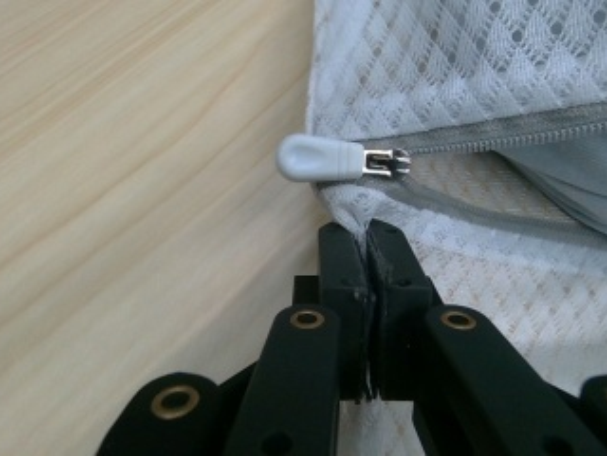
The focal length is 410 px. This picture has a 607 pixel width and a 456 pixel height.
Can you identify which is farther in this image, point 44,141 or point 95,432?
point 44,141

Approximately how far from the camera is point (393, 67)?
106 mm

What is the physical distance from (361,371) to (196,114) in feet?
0.33

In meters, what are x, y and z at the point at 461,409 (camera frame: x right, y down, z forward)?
(0.022, 0.026, 0.057)

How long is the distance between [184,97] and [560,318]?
0.449 feet

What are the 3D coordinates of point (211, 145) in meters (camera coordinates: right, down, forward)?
(-0.030, -0.027, 0.134)

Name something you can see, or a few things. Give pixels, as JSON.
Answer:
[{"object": "mesh", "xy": [524, 285]}]

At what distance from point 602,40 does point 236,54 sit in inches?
4.39

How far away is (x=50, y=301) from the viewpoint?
11.6 cm

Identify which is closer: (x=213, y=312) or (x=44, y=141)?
(x=213, y=312)

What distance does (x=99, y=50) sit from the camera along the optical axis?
0.15 m

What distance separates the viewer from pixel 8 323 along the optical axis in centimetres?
11.4

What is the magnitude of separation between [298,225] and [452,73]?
0.205 ft

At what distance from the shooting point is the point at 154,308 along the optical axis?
11.3cm

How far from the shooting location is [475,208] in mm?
121

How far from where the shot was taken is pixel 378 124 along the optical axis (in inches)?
4.24

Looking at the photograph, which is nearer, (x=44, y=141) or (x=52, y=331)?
(x=52, y=331)

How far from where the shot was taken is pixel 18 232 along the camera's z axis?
0.408 feet
